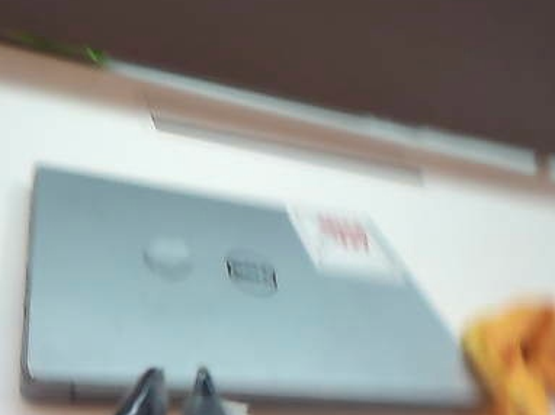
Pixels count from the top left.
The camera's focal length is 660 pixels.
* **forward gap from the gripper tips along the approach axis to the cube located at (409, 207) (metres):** not visible
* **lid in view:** yes
